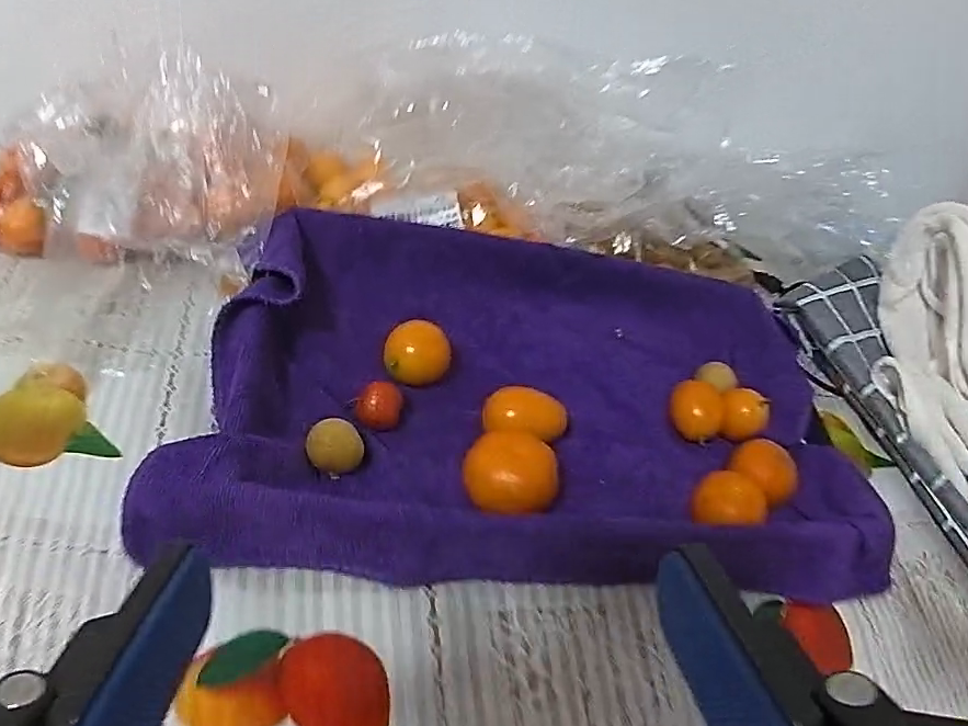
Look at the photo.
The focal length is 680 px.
Which object has less sideways clearance from the picture's left border, the dull yellow-brown round fruit seen at (334, 445) or the larger orange mandarin seen at (510, 473)? Return JSON.
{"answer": "the dull yellow-brown round fruit"}

To have a horizontal scan of the image reach the dull yellow-brown round fruit seen at (334, 445) before the oval orange kumquat, should it begin at the right or left edge? Return JSON.
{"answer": "left"}

